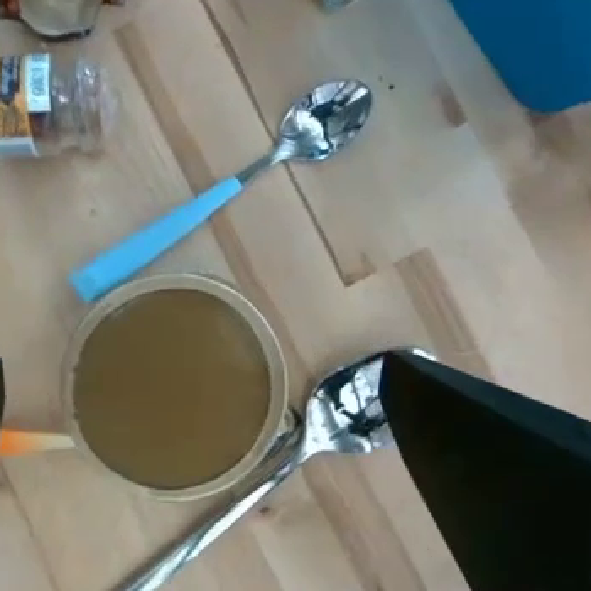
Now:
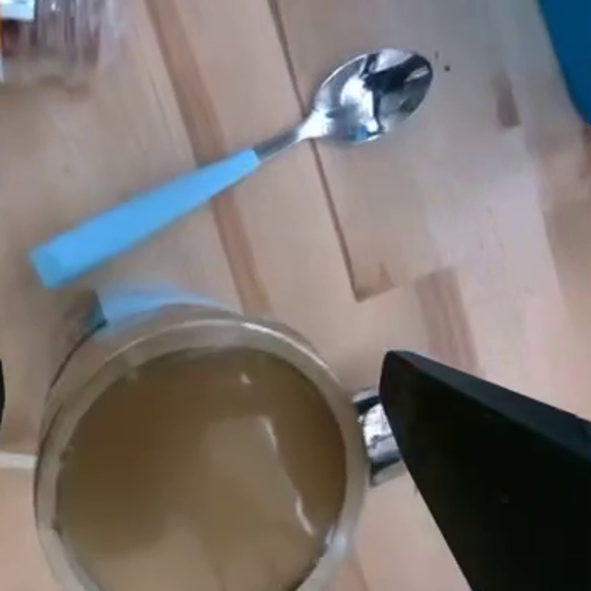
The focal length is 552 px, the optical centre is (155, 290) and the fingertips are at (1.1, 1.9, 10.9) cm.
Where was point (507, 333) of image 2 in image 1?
[491, 296]
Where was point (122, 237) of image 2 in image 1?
[140, 257]
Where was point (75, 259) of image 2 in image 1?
[105, 277]
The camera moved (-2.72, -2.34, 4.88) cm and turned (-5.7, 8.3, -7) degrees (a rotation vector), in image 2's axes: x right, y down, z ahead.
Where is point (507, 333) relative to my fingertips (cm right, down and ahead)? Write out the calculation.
Match in image 1: (491, 296)
Lens distortion: small
With the camera's turn undone = (491, 296) rotated by (5.7, -8.3, 7) degrees = (390, 276)
Disparity in x = 390 − 507 = -117 px
Pixels from centre = 390 − 155 = 235 px
Depth = (focal length × move right − pixels from centre × move ahead) ÷ disparity = (552 × (-2.72) − 235 × 4.88) ÷ (-117) = (-1501.44 − 1146.8) ÷ (-117) = -2648.24 ÷ (-117) = 22.6 cm
Right of the camera ≈ 14.6 cm
Down from the camera ≈ 1.8 cm
From the fingertips = (right, down, depth) − fingertips = (14.6, 1.8, 22.6) − (1.1, 1.9, 10.9) = (13.5, -0.1, 11.7) cm
If I closed now, would that point be between the fingertips? no
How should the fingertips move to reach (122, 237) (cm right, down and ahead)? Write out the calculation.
Match in image 1: (140, 257)
Lens distortion: small
With the camera's turn undone = (140, 257) rotated by (5.7, -8.3, 7) degrees = (66, 194)
Disparity in x = 66 − 122 = -56 px
Pixels from centre = 66 − 155 = -89 px
Depth = (focal length × move right − pixels from centre × move ahead) ÷ disparity = (552 × (-2.72) − (-89) × 4.88) ÷ (-56) = (-1501.44 − (-434.32)) ÷ (-56) = -1067.12 ÷ (-56) = 19.1 cm
Right of the camera = (x − centre x) × depth ÷ focal length = (122 − 155) × 19.1 ÷ 552 = -1.1 cm
Down from the camera = (y − centre y) × depth ÷ focal length = (237 − 290) × 19.1 ÷ 552 = -1.8 cm
From the fingertips = (right, down, depth) − fingertips = (-1.1, -1.8, 19.1) − (1.1, 1.9, 10.9) = (-2.2, -3.7, 8.2) cm
If I closed now, would that point be between the fingertips? no
